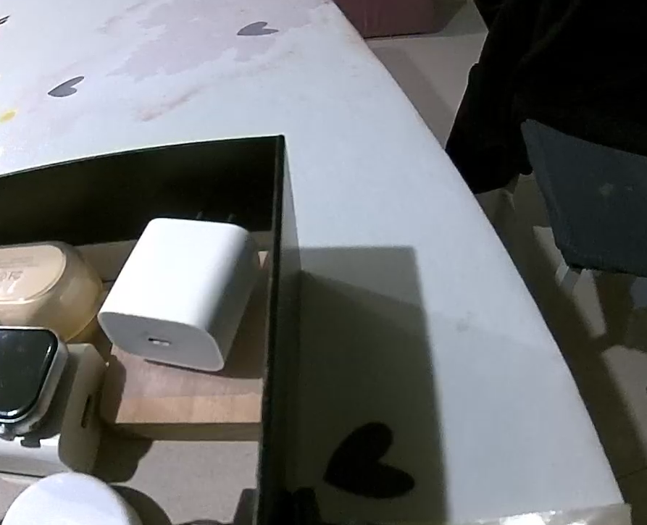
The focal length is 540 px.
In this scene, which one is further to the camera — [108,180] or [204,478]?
[108,180]

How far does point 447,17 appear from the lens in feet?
6.594

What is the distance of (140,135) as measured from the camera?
30.8cm

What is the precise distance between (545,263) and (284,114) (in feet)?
3.364

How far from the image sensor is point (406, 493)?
0.164 metres

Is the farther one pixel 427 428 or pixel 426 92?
pixel 426 92

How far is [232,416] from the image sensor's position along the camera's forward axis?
166 millimetres

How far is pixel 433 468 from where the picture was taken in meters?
0.170

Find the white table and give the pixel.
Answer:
[198,32]

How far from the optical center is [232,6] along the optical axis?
17.02 inches

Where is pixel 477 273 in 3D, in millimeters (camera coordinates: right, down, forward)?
(65, 3, 225)

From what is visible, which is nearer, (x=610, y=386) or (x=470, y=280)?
(x=470, y=280)

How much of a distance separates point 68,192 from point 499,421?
0.181 m

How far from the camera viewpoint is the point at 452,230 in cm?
24.2

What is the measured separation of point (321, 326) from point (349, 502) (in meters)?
0.071

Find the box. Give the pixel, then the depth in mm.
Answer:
(281,300), 137 mm

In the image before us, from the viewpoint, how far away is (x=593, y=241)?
67.8 cm

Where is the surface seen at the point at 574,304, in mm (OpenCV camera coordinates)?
(556, 72, 1110)

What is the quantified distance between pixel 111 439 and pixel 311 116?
208mm
